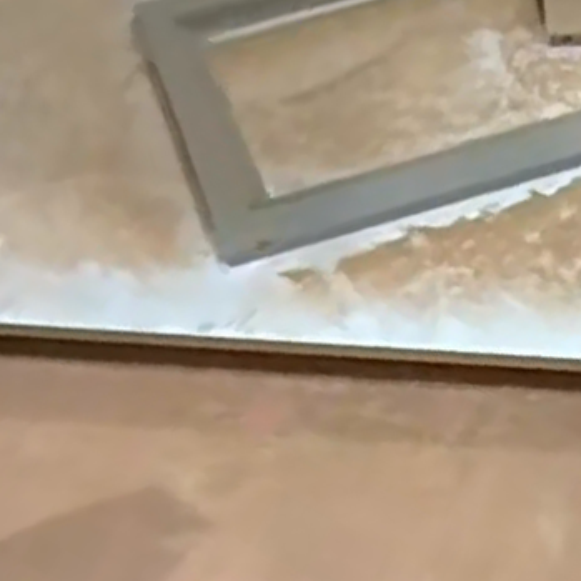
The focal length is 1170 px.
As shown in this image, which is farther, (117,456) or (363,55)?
(363,55)

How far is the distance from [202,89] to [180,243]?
0.139m

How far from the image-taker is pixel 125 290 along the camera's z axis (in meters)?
0.722

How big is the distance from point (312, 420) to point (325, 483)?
4.6cm

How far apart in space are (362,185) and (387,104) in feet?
0.241

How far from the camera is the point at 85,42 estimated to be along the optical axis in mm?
876

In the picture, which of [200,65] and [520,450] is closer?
[520,450]

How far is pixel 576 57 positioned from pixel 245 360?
0.316 m

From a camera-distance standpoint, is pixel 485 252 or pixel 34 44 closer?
pixel 485 252

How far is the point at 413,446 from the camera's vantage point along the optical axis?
71.1 centimetres

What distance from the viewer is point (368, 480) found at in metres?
0.698

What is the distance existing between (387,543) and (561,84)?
34.6 cm

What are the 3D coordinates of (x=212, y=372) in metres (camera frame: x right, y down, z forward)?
(-0.051, 0.053, 0.758)

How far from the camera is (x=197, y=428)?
0.737 metres

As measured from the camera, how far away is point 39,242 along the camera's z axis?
75.9 cm

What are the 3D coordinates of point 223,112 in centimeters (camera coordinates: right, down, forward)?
(-4.6, -12.4, 81.7)

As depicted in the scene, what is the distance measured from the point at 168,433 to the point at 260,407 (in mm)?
60

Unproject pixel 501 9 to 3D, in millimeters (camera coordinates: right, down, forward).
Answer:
(153, -204, 845)

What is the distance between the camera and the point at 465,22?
0.838 m

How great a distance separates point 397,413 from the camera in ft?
2.381

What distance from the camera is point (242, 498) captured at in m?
0.705
